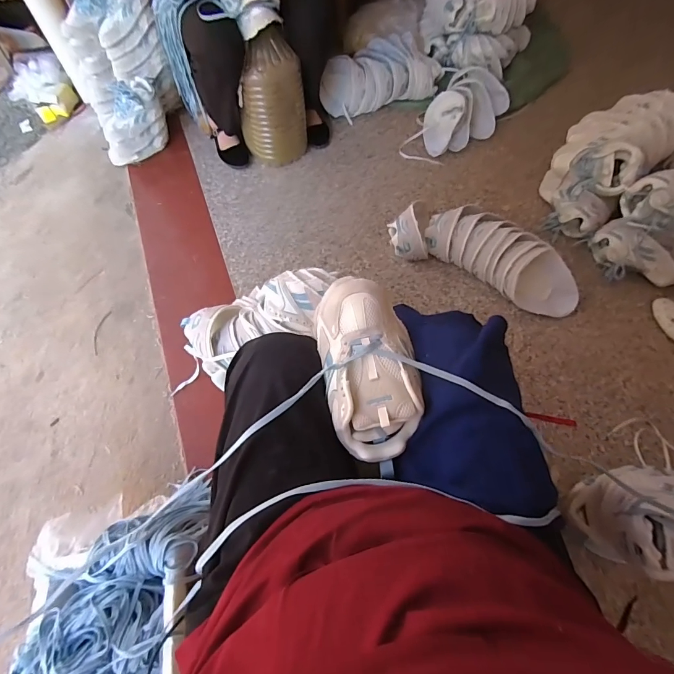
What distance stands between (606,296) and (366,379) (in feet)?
2.981

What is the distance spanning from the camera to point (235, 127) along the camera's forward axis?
3.802 feet

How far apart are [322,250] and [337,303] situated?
0.639m

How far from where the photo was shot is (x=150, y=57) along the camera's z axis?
1.154 m

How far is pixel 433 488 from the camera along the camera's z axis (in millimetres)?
397

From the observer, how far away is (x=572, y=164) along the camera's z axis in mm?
966

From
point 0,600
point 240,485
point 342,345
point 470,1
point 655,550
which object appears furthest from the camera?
point 470,1

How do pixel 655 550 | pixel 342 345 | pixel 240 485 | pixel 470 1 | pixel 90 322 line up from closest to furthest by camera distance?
pixel 240 485, pixel 342 345, pixel 655 550, pixel 90 322, pixel 470 1

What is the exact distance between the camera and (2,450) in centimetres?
93.2

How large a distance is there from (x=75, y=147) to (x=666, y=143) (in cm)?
176.7

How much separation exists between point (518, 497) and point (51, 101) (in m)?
1.876

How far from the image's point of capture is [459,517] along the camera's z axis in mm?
343

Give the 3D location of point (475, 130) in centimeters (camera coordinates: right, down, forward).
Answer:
(46.3, -68.8, 124.3)

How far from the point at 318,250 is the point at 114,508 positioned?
2.609 ft

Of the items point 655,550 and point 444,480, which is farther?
point 655,550

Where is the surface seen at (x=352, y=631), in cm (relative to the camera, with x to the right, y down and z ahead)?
(0.9, 18.4, 23.3)

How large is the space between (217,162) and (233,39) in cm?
36.0

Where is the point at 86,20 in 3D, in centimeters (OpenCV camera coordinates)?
(-73.1, -92.4, 108.6)

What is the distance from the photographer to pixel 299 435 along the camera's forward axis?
43.5 cm

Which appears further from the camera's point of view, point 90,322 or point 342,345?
point 90,322

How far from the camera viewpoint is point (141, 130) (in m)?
1.151

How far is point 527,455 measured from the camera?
1.318 feet
